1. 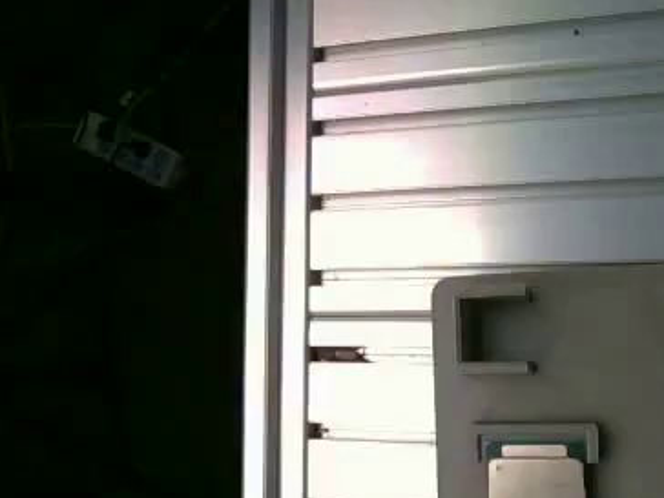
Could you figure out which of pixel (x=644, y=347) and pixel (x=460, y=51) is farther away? Probably pixel (x=460, y=51).
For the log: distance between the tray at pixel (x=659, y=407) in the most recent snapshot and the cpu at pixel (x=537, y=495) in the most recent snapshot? Best guess: 2.5in.
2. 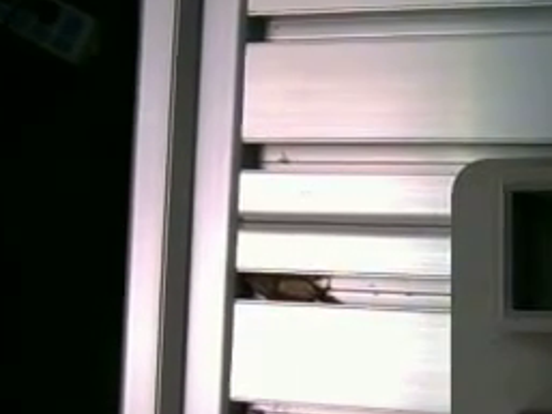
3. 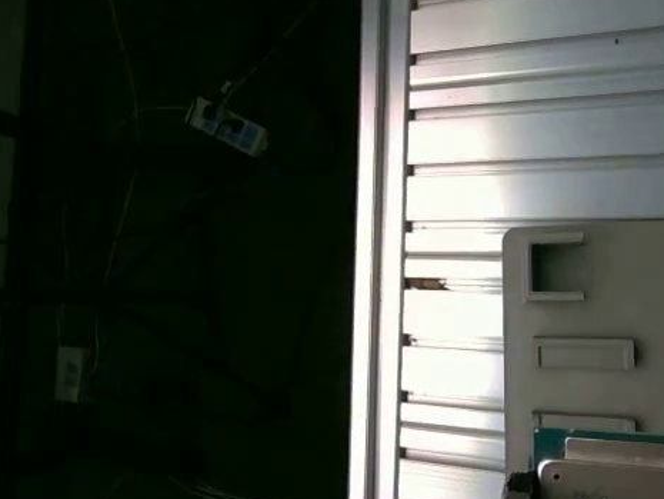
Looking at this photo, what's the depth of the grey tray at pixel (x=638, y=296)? It's roughly 12.9in from the lens.
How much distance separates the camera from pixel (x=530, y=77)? Close to 14.5in.
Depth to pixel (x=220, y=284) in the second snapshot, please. Somewhere near 10.0in.
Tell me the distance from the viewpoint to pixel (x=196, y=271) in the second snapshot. Close to 10.1in.
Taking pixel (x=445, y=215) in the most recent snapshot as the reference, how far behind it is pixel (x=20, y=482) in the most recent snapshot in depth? It's 47.8in farther away.
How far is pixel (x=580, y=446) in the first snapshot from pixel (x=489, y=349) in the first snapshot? Just about 2.3in.
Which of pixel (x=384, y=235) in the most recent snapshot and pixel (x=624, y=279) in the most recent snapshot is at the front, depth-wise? Pixel (x=624, y=279) in the most recent snapshot is in front.
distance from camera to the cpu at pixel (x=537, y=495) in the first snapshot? Looks like 11.8in.
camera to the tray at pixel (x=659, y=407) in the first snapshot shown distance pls Roughly 11.8in.
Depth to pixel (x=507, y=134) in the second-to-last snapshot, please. Its depth is about 9.1in.
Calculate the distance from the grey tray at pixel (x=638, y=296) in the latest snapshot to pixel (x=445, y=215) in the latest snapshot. Roughly 5.0in in a straight line.
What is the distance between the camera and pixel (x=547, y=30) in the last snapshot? It's about 14.4in away.
